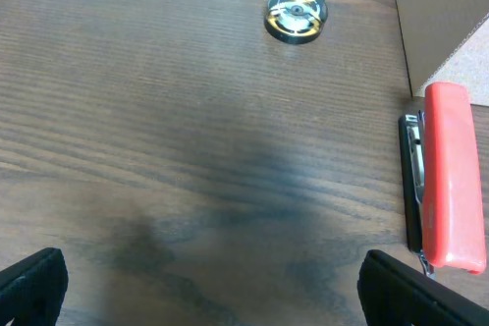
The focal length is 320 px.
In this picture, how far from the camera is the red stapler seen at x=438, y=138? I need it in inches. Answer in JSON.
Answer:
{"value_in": 6.5}
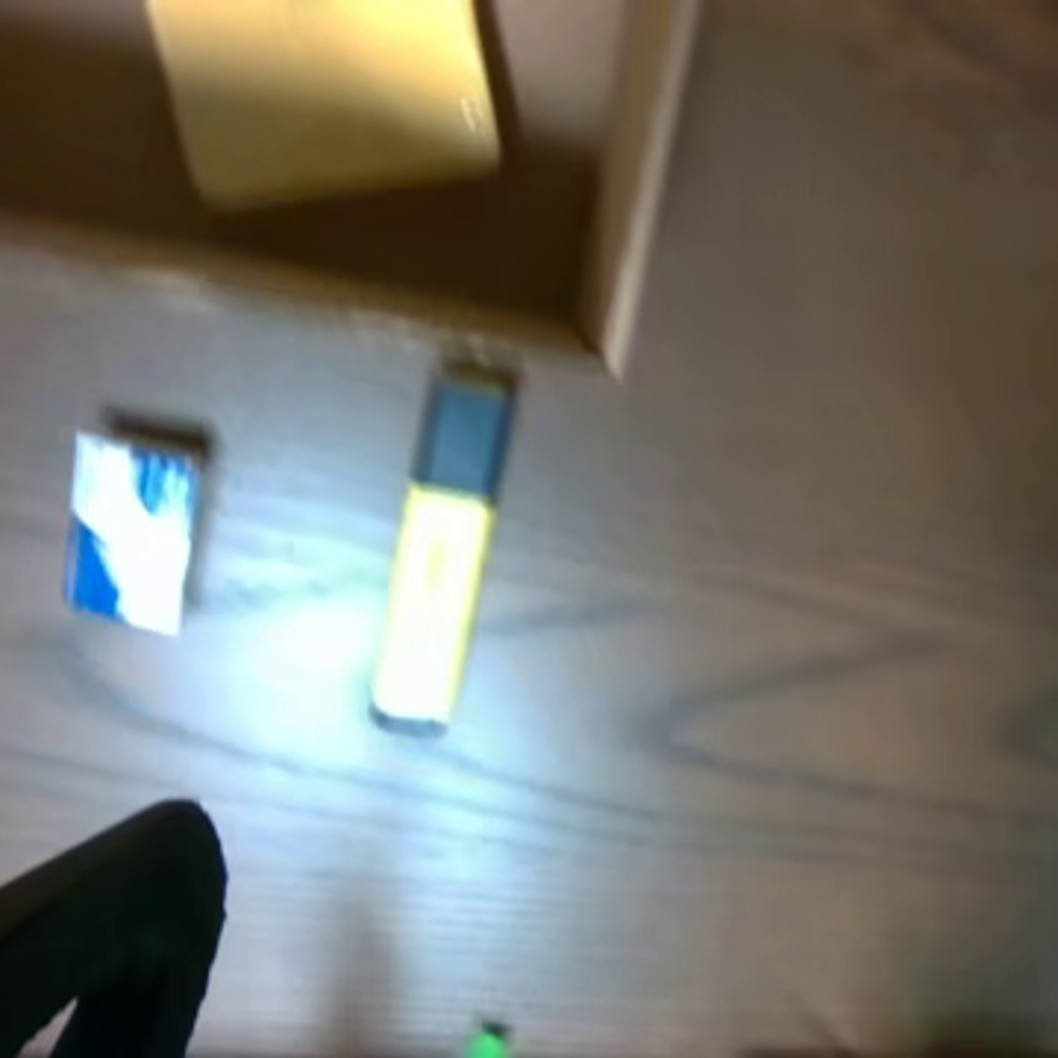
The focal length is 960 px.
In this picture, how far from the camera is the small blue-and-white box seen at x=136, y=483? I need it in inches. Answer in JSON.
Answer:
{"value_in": 10.4}
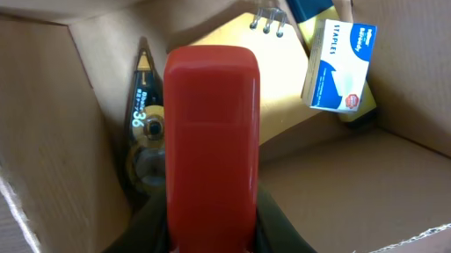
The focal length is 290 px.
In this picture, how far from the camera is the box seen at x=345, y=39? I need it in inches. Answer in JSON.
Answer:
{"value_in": 6.4}
